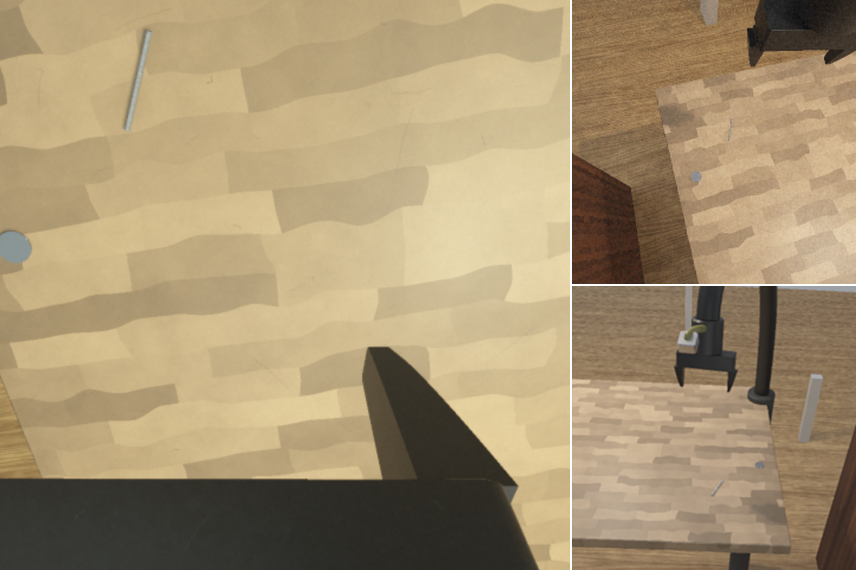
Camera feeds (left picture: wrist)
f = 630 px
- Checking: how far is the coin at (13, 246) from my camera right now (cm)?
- Its depth is about 41.3 centimeters.
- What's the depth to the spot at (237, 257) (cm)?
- 43.0 centimeters, roughly.
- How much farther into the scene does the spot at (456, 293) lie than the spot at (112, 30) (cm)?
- Approximately 9.5 centimeters.
